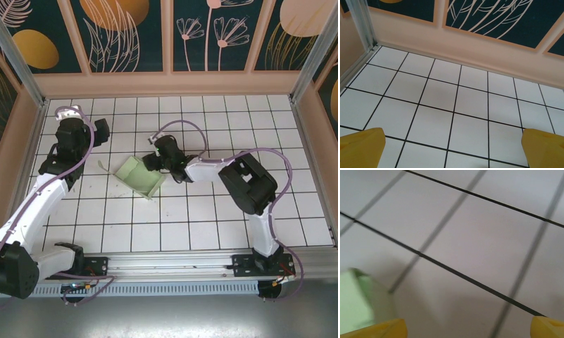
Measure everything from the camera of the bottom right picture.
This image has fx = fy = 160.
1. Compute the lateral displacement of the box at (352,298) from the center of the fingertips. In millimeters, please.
80 mm to the left
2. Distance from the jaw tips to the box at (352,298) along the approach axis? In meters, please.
about 0.022 m
